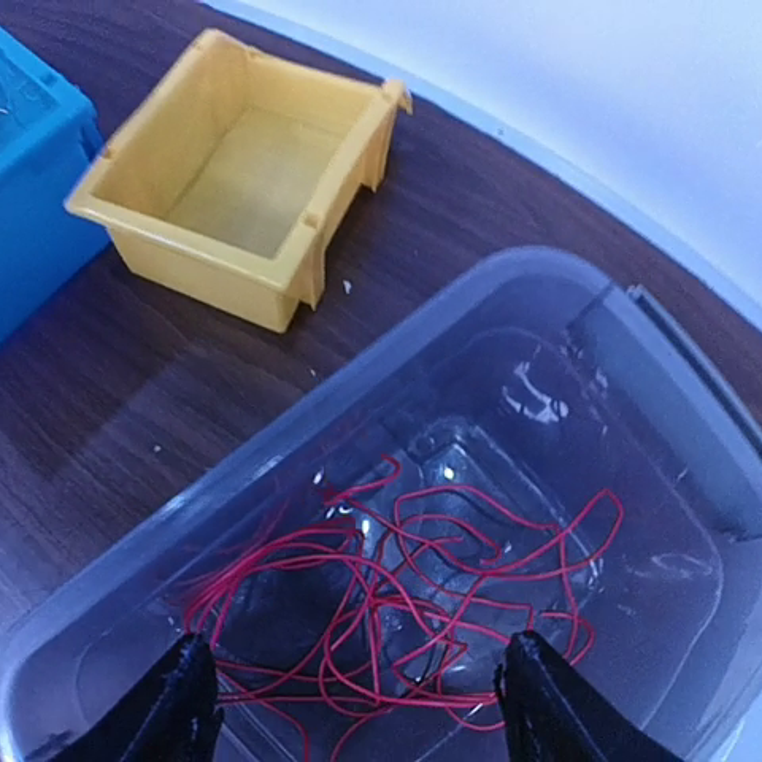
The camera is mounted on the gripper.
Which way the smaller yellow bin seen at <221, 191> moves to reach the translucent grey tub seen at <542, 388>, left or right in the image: right.
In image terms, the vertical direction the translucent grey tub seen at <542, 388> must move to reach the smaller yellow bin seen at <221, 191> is up.
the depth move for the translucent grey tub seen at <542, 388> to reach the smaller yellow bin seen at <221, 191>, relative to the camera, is farther
